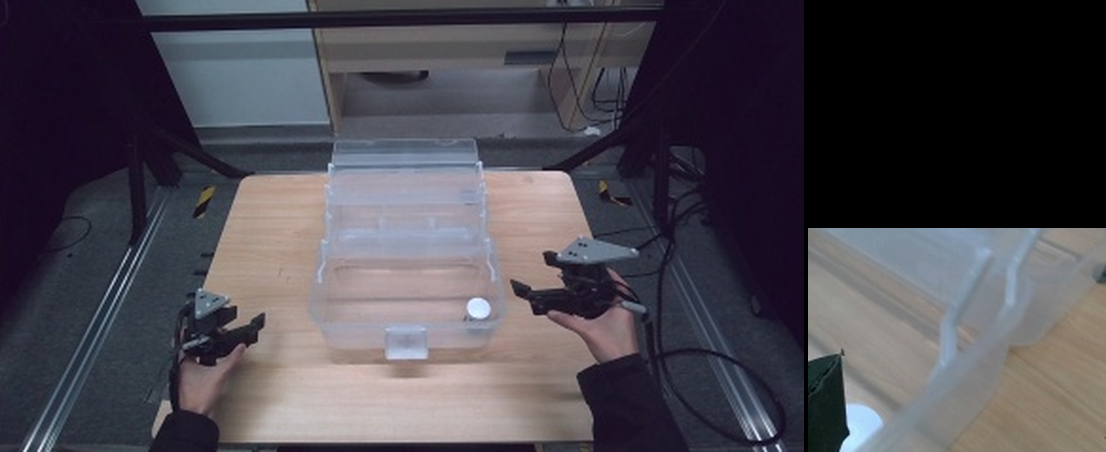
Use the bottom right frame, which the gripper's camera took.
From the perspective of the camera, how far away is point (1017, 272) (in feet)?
0.68

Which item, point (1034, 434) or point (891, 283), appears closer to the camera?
point (1034, 434)

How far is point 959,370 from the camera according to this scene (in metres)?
0.18

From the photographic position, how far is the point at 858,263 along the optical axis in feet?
1.25

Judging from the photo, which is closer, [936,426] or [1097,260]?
[936,426]

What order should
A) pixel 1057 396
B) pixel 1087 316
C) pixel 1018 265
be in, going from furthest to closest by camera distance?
pixel 1087 316 > pixel 1057 396 > pixel 1018 265

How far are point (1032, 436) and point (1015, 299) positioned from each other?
0.11 m

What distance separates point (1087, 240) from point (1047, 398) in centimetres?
23.7

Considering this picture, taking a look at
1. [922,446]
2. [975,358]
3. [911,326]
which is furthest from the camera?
[911,326]

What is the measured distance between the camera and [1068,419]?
0.27m

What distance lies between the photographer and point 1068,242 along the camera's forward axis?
16.87 inches

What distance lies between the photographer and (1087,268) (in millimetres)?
348

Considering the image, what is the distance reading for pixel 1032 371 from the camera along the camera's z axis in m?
0.30

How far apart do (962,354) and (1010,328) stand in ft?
0.12

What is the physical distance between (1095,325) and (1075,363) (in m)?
0.06

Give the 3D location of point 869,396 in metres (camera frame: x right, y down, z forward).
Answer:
(-0.066, 0.043, 0.271)

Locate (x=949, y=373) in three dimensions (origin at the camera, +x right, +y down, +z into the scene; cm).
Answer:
(-0.4, 1.6, 17.3)

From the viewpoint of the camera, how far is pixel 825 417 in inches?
3.25

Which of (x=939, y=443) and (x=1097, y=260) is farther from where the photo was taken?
(x=1097, y=260)

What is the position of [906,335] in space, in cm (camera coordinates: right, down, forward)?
(-4.4, -0.4, 31.7)

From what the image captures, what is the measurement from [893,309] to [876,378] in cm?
7.9

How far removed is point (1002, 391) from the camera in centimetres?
28.2

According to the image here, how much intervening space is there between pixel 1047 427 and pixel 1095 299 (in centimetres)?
16.1
